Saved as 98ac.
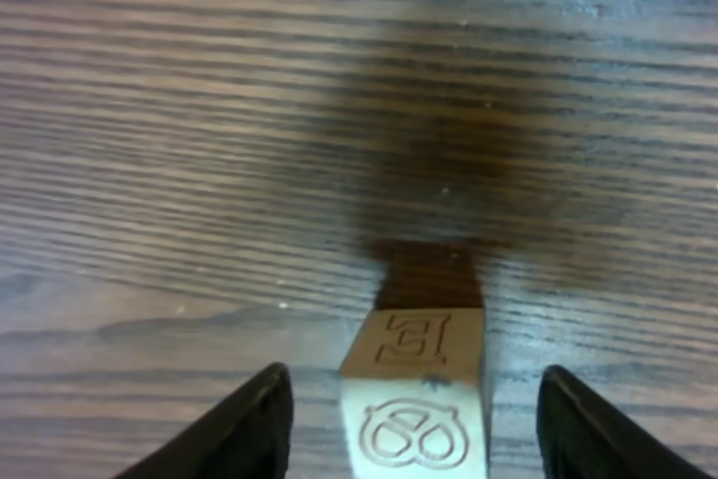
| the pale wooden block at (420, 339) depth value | 102 millimetres |
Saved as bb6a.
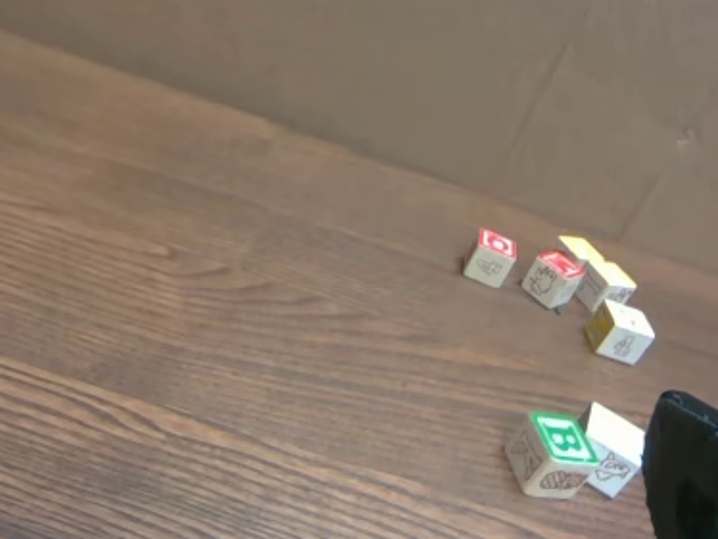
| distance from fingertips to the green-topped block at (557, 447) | 265 millimetres |
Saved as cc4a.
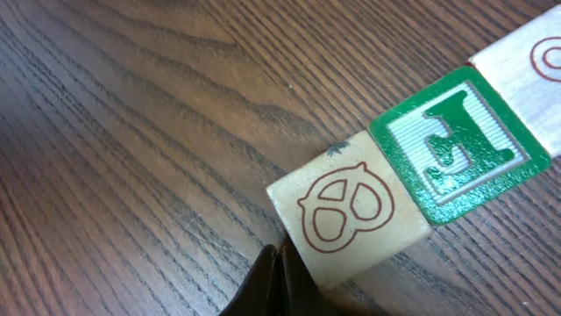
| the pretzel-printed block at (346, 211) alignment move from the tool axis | Right by 17 millimetres, up by 29 millimetres |
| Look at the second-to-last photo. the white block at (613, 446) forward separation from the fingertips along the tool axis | 166 millimetres |
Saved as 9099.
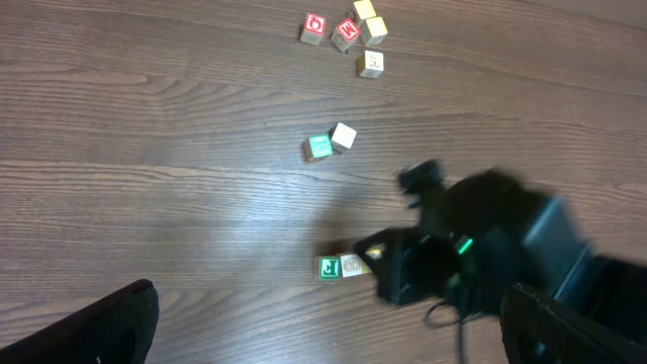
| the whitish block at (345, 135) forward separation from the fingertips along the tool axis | 387 millimetres |
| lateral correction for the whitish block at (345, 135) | Right by 29 millimetres |
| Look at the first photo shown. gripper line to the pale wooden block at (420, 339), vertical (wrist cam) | Up by 5 millimetres |
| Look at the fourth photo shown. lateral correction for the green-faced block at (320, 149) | Left by 6 millimetres |
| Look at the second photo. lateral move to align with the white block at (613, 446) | Right by 160 millimetres |
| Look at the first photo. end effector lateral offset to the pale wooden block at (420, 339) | Right by 2 millimetres |
